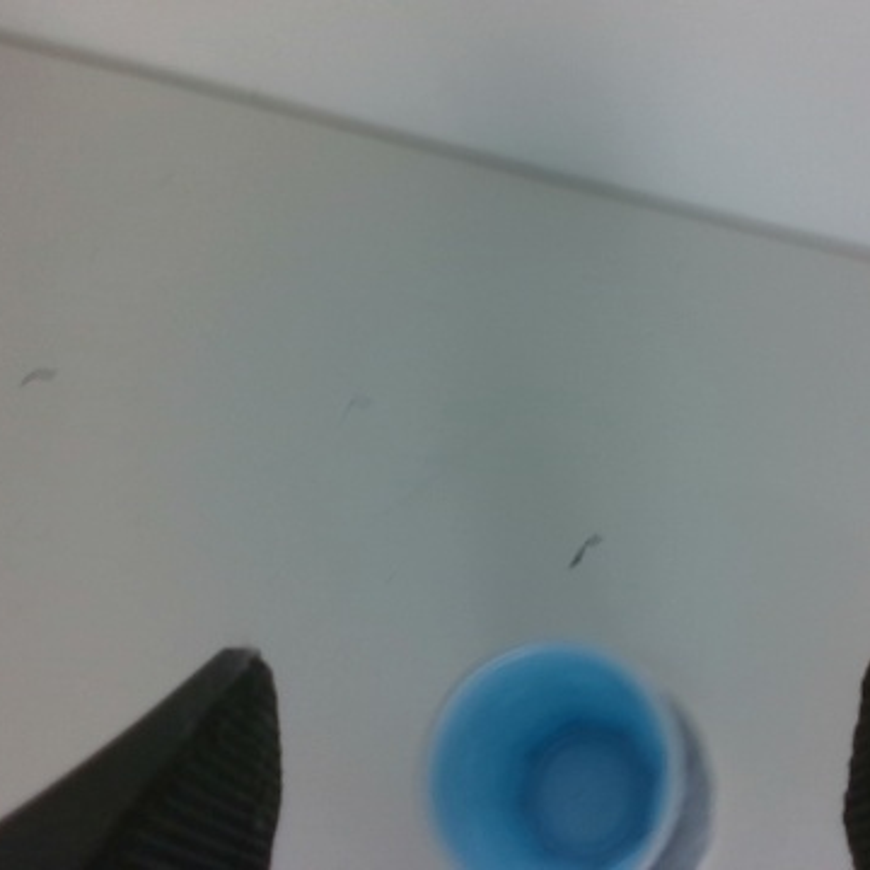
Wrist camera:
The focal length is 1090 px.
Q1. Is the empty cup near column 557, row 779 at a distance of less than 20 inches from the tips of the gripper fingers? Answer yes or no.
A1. yes

